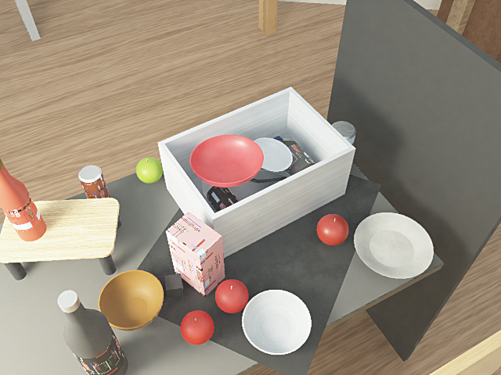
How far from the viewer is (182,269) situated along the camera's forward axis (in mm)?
1101

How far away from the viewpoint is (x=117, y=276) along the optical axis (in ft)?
3.566

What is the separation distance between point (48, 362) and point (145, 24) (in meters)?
2.475

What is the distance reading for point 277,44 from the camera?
295.2 centimetres

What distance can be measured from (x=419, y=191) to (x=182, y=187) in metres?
0.622

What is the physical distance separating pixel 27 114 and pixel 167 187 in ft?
5.276

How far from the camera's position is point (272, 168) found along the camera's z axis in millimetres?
1268

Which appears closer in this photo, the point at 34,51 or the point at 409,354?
the point at 409,354

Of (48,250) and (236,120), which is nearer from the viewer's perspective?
(48,250)

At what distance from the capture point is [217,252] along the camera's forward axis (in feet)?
3.401

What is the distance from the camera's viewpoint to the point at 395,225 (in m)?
1.224

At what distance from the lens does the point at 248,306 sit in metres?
1.060

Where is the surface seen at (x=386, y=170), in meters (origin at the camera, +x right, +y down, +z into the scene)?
(0.384, -0.048, 1.420)

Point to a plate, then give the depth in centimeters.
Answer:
(394, 245), 119.4 centimeters

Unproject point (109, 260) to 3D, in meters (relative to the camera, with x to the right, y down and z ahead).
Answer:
(-0.311, 0.161, 1.106)

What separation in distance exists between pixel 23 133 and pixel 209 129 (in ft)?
5.321

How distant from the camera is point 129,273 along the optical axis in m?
1.097
